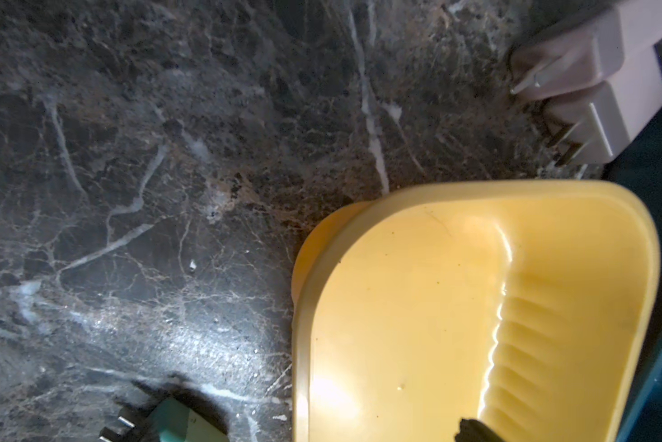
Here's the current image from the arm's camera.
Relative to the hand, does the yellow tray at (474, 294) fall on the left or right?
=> right
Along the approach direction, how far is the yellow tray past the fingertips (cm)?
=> 9.9 cm
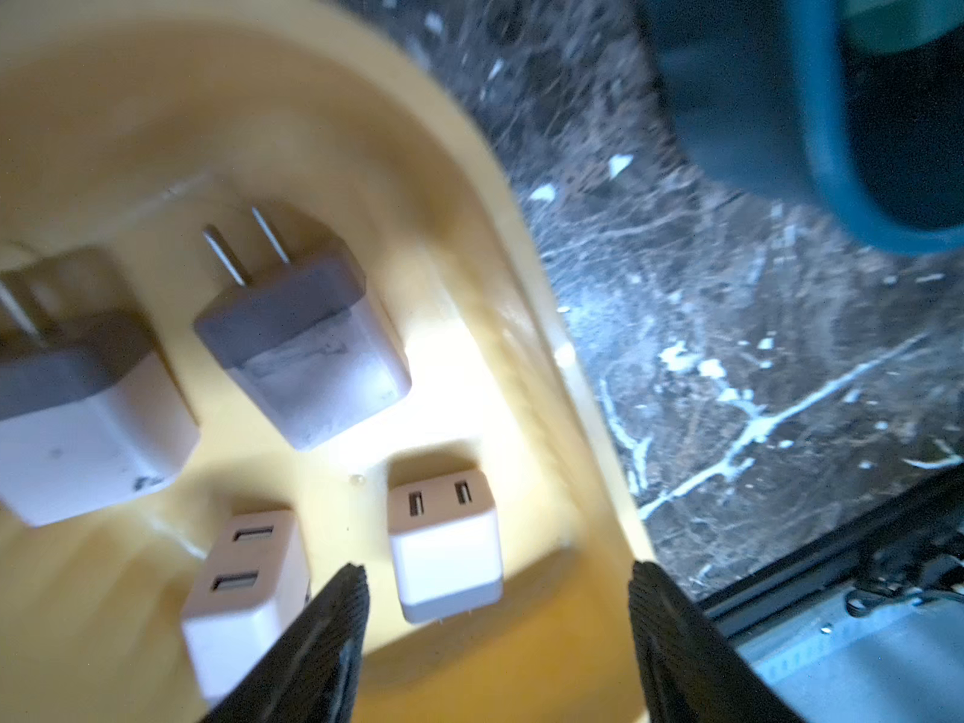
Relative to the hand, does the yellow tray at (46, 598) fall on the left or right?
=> left
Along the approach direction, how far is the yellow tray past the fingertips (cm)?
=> 0.9 cm
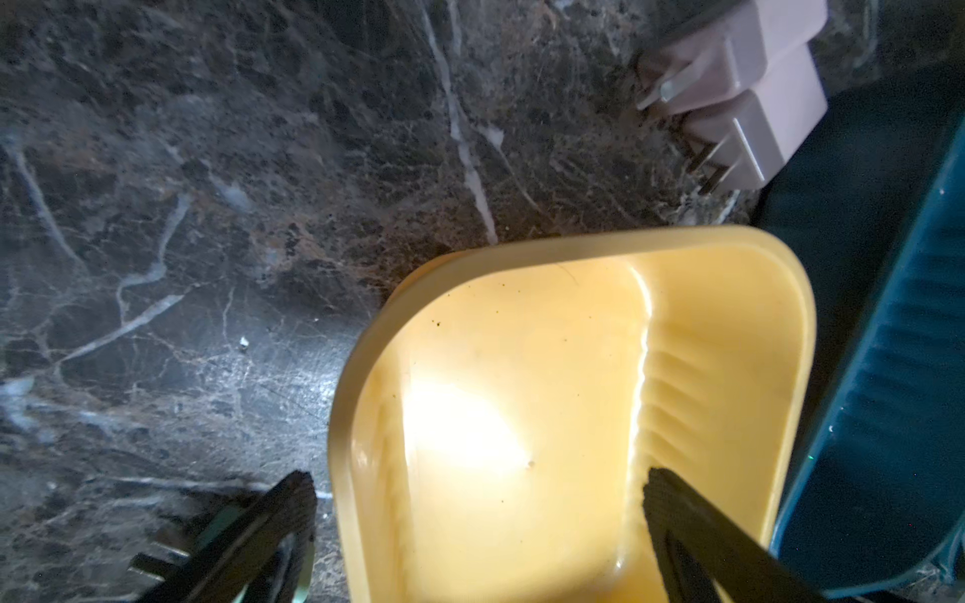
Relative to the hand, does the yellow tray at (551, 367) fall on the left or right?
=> right
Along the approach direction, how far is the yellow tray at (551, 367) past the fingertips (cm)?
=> 7.3 cm
